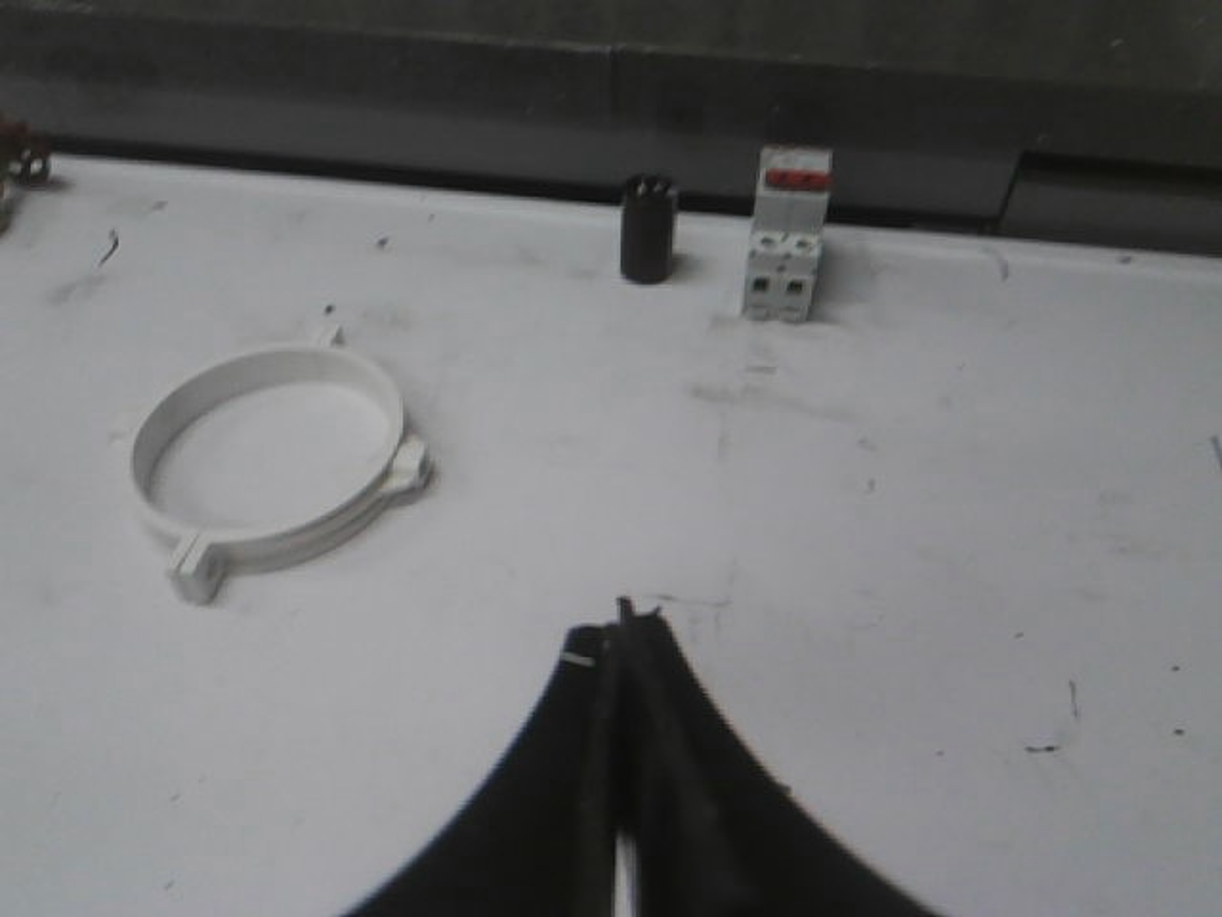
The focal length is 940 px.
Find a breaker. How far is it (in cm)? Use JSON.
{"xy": [795, 172], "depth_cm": 46.3}
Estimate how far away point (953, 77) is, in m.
0.49
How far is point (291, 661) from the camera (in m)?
0.36
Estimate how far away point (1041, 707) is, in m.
0.34
